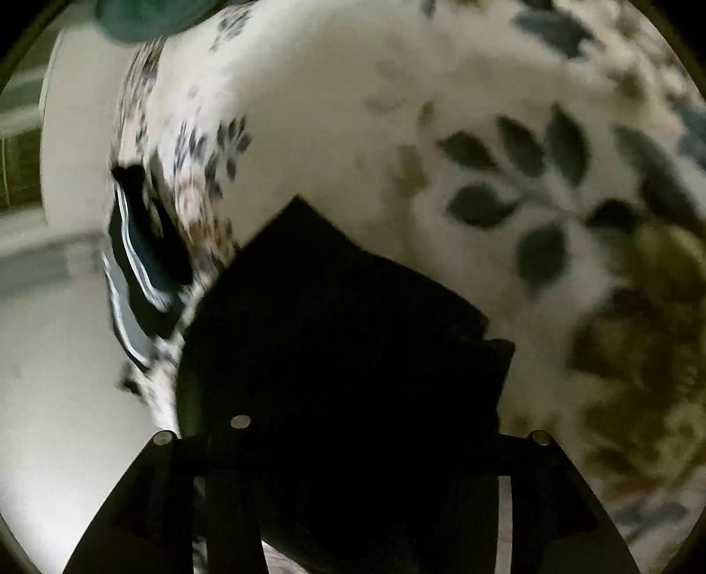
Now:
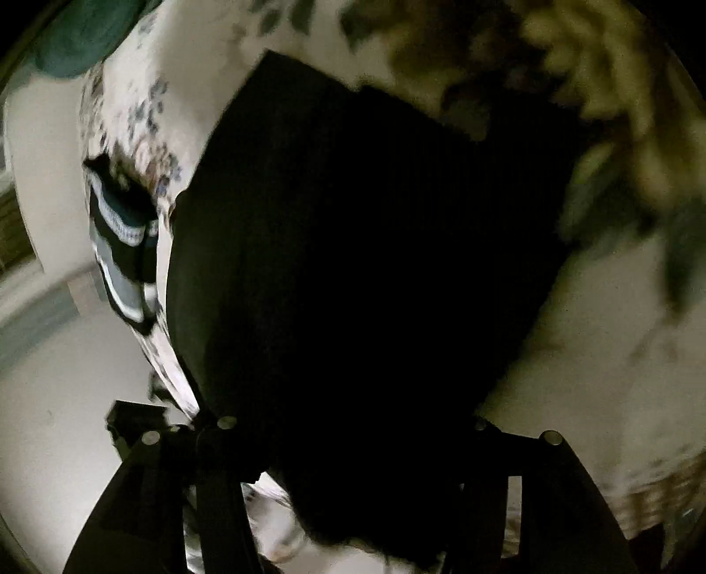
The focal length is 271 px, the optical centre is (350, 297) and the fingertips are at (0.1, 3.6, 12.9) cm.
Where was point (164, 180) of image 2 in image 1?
[216, 263]
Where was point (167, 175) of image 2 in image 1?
[223, 263]
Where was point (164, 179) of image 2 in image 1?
[216, 261]
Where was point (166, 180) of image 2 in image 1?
[219, 264]
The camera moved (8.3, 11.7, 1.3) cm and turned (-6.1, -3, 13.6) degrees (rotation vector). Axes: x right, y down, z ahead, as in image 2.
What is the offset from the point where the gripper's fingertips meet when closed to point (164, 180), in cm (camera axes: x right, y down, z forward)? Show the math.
Same point in image 1: (216, 263)
Lens distortion: too large to triangulate
Estimated depth ≈ 21.5 cm
Right of the camera ≈ -19.6 cm
Down from the camera ≈ -12.3 cm
From the fingertips = (right, down, depth) − fingertips = (-19.6, -12.3, 21.5) − (0.1, 3.6, 12.9) = (-19.7, -15.9, 8.6) cm
Between the fingers? no
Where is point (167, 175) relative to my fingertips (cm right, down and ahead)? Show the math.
Same point in image 1: (223, 263)
Lens distortion: too large to triangulate
Estimated depth ≈ 20.8 cm
Right of the camera ≈ -18.6 cm
Down from the camera ≈ -12.4 cm
From the fingertips = (right, down, depth) − fingertips = (-18.6, -12.4, 20.8) − (0.1, 3.6, 12.9) = (-18.7, -16.0, 7.9) cm
Between the fingers? no
